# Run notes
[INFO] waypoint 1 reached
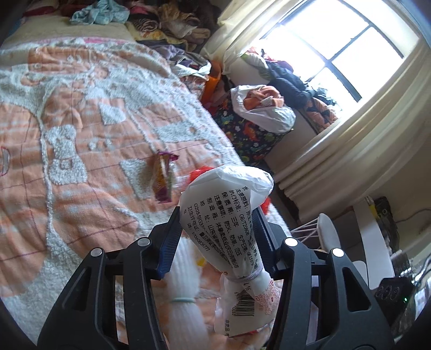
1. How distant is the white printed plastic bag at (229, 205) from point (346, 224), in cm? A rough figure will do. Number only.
160
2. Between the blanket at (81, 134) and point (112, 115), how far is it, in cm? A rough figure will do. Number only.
7
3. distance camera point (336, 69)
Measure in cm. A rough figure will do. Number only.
132
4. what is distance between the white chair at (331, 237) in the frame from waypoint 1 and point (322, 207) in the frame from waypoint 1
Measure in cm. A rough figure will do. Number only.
48
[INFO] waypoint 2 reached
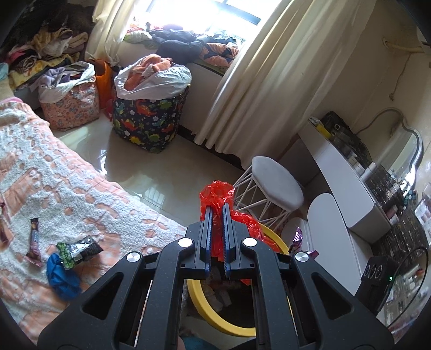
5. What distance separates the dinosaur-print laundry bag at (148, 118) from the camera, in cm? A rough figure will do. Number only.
92
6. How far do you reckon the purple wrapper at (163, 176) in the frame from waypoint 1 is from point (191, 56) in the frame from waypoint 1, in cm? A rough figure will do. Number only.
126
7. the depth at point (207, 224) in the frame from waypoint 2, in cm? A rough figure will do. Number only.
10
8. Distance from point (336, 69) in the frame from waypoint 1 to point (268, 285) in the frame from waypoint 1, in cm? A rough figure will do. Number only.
232
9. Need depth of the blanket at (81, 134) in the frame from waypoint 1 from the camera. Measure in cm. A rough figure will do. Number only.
16
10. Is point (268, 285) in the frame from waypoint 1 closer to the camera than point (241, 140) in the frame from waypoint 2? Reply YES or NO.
YES.
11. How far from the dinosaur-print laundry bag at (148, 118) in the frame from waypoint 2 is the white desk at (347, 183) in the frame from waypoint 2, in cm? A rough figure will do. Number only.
110
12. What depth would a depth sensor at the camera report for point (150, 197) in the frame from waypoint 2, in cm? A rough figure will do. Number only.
90
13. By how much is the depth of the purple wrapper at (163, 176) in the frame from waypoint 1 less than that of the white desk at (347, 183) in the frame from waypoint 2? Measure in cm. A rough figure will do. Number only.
33
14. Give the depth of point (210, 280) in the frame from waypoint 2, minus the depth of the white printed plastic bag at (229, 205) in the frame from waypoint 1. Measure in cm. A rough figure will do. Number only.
31
